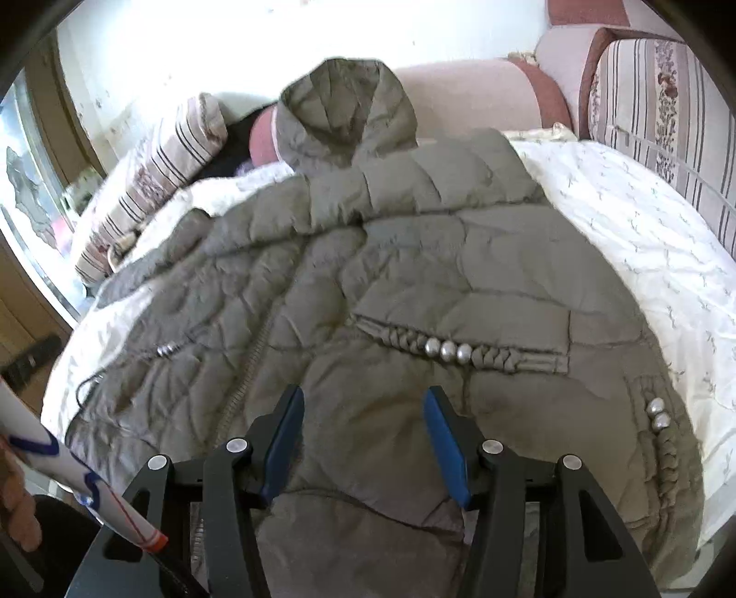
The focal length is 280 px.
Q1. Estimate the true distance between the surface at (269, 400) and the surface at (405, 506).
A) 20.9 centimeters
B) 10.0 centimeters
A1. B

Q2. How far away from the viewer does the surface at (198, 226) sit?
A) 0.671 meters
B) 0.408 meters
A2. B

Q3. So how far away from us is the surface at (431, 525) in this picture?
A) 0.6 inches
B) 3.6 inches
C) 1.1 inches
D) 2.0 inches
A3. B

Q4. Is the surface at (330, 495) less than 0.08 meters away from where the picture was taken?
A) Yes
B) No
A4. B

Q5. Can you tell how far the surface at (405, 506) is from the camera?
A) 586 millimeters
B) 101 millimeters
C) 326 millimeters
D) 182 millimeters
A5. B

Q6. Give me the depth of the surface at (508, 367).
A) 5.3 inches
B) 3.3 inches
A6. A

